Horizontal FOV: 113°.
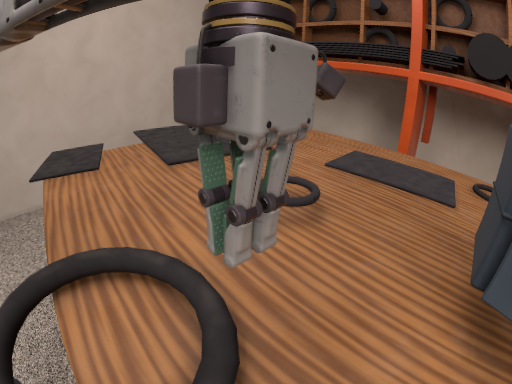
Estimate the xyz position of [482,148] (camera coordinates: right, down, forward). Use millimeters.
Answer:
(1902, -365, 1562)

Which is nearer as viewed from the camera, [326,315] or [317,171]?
[326,315]

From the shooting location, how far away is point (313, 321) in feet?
0.93

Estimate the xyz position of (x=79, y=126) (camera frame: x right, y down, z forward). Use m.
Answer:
(-1.709, -0.634, 2.044)

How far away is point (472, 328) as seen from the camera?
237 mm

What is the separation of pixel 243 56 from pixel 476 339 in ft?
1.38

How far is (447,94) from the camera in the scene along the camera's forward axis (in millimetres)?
1676

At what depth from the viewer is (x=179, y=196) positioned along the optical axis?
585 mm

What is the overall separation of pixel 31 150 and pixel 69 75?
30.94 inches

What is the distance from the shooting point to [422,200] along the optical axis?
629 mm

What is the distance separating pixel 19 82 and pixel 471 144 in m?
3.97

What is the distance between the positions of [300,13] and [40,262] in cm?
295.3

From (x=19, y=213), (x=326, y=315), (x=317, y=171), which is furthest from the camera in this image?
(x=19, y=213)

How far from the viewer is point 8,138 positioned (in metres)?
1.54

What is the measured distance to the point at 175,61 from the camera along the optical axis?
251.2 centimetres

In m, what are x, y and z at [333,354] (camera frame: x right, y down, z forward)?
(0.086, 0.180, 0.239)

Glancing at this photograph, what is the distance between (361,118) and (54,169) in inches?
98.59

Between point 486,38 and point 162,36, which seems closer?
point 486,38

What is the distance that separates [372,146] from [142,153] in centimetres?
106.7

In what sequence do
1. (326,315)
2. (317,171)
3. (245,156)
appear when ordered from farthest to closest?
(317,171) → (326,315) → (245,156)

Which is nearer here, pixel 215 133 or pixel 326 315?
pixel 215 133

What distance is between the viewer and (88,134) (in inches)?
84.19

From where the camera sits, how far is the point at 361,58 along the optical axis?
164.6 cm
